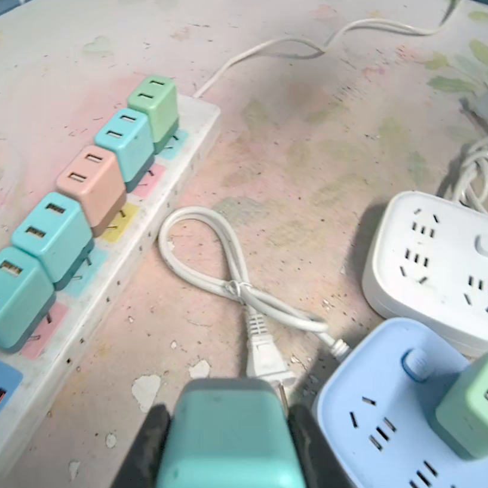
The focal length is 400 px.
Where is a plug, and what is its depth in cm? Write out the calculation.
Location: (230, 462)
Endpoints: (164, 446), (294, 446)
Size in pixels = 294 - 164 = 130 px
Actual size: about 2.4 cm
Depth = focal length * actual size / size in pixels = 400 * 2.4 / 130 = 7.4 cm
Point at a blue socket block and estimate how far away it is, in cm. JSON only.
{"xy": [369, 438], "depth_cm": 21.9}
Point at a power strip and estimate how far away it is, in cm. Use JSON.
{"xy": [96, 314], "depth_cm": 27.0}
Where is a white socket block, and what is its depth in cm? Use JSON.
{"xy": [450, 271], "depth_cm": 27.9}
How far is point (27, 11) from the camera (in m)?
0.542
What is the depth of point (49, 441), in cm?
24.4
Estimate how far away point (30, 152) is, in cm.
38.8
